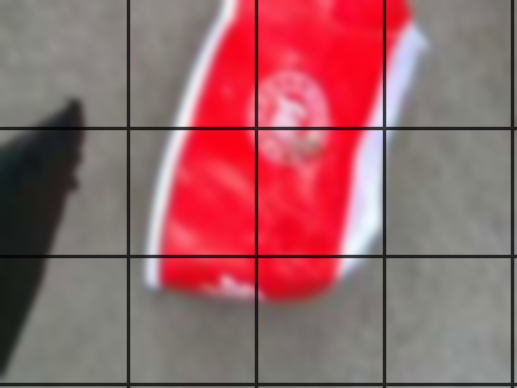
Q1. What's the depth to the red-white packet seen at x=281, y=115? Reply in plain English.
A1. From the viewpoint of this photo, the red-white packet seen at x=281, y=115 is 26.0 cm away.

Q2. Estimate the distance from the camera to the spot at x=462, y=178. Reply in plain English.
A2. The estimated depth of the spot at x=462, y=178 from the camera is 31.6 cm.

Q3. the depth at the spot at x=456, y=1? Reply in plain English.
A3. The spot at x=456, y=1 appears at a camera distance of 32.9 cm.

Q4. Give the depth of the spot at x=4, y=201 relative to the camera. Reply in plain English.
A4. The spot at x=4, y=201 has a depth from the camera of 9.6 cm.

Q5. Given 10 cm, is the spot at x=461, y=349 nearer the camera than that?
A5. No

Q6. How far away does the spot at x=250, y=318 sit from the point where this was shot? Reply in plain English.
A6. The camera depth at the spot at x=250, y=318 is 28.3 cm.

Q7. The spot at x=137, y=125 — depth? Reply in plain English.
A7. Measured from the camera, the spot at x=137, y=125 is 27.8 cm away.

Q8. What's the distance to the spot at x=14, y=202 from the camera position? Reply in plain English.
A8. Relative to the camera, the spot at x=14, y=202 sits at a depth of 9.9 cm.

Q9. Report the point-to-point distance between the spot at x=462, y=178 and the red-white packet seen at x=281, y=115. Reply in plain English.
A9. In the real scene, the spot at x=462, y=178 and the red-white packet seen at x=281, y=115 are separated by 12.5 cm, point to point.

